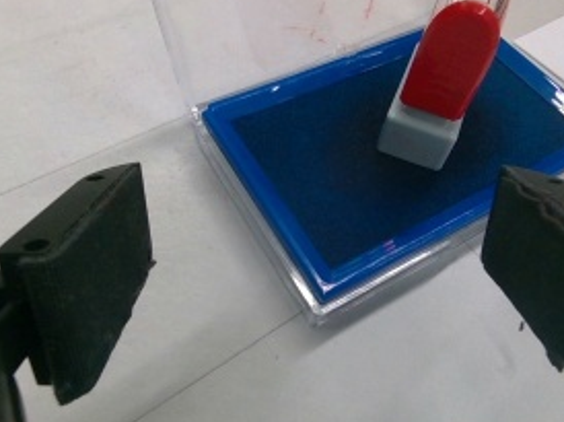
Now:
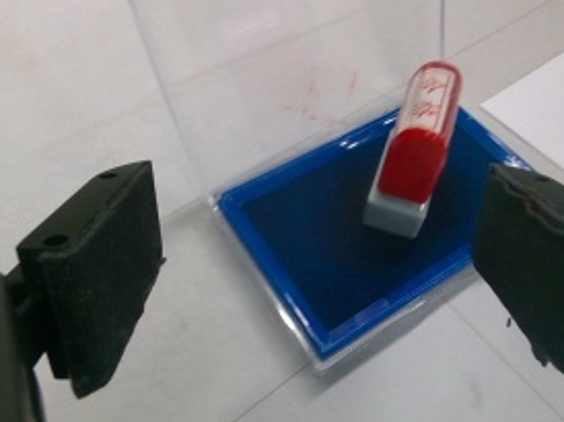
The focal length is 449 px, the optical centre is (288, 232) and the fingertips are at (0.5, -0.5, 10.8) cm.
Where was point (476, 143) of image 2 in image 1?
[513, 73]
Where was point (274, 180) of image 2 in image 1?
[273, 95]
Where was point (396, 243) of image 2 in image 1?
[418, 173]
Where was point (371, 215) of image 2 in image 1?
[389, 139]
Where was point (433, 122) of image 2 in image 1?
out of view
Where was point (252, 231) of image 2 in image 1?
[243, 151]
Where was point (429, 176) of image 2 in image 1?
[468, 80]
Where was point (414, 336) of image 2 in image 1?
[436, 284]
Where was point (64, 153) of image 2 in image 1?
[25, 58]
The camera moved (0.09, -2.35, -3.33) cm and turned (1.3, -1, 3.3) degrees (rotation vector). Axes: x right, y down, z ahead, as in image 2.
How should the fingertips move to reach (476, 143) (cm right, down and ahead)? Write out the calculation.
Same point in image 1: (513, 73)
Lens distortion: small
Without the rotation = (513, 73) rotated by (-1.3, 1, -3.3) degrees = (512, 70)
Parallax in y = 70 - 143 = -73 px
Pixels from centre = 70 - 232 = -162 px
Depth = (focal length * move down - pixels from centre * move ahead) / parallax = (449 * (-2.35) - (-162) * (-3.33)) / (-73) = (-1055.15 - 539.46) / (-73) = -1594.61 / (-73) = 21.8 cm
Right of the camera = (x - centre x) * depth / focal length = (476 - 288) * 21.8 / 449 = 9.1 cm
Down from the camera = (y - centre y) * depth / focal length = (143 - 232) * 21.8 / 449 = -4.3 cm
Offset = (right, down, depth) - fingertips = (9.1, -4.3, 21.8) - (0.5, -0.5, 10.8) = (8.6, -3.8, 11.0) cm
Is that point where the fingertips would close? no
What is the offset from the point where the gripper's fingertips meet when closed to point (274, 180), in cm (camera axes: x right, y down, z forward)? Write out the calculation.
Same point in image 1: (273, 95)
Lens distortion: small
Without the rotation = (273, 95) rotated by (-1.3, 1, -3.3) degrees = (273, 107)
Parallax in y = 107 - 180 = -73 px
Pixels from centre = 107 - 232 = -125 px
Depth = (focal length * move down - pixels from centre * move ahead) / parallax = (449 * (-2.35) - (-125) * (-3.33)) / (-73) = (-1055.15 - 416.25) / (-73) = -1471.4 / (-73) = 20.2 cm
Right of the camera = (x - centre x) * depth / focal length = (274 - 288) * 20.2 / 449 = -0.6 cm
Down from the camera = (y - centre y) * depth / focal length = (180 - 232) * 20.2 / 449 = -2.3 cm
Offset = (right, down, depth) - fingertips = (-0.6, -2.3, 20.2) - (0.5, -0.5, 10.8) = (-1.1, -1.8, 9.4) cm
Is that point where the fingertips would close? no
